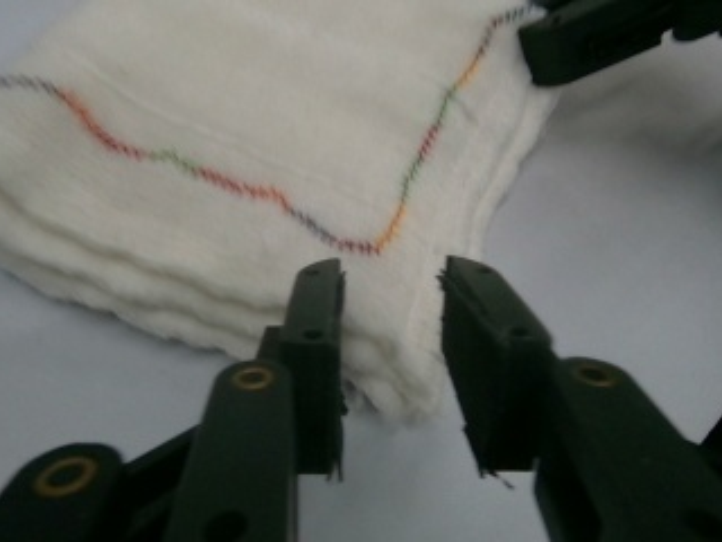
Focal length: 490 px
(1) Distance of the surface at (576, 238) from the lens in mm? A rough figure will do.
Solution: 187 millimeters.
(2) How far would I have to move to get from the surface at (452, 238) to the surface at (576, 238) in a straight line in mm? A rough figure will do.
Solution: 56 millimeters.
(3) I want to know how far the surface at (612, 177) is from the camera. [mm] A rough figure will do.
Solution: 206 millimeters.
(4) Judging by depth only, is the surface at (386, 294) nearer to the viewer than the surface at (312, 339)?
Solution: No.
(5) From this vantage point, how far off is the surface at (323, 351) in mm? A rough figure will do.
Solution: 72 millimeters.
